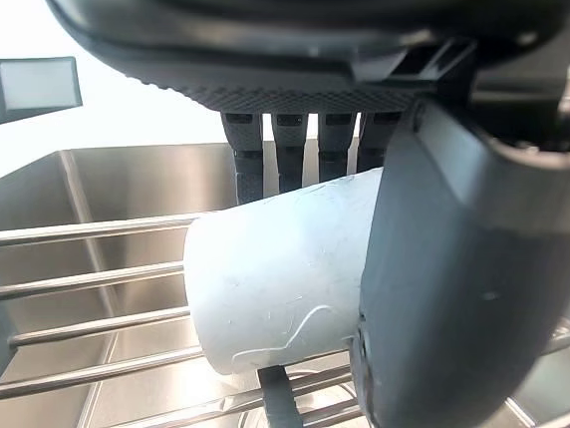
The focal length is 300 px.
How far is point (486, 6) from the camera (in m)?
0.04
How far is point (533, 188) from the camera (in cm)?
4.4
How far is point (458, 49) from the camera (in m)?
0.05
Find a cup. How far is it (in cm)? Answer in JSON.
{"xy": [275, 288], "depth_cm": 8.8}
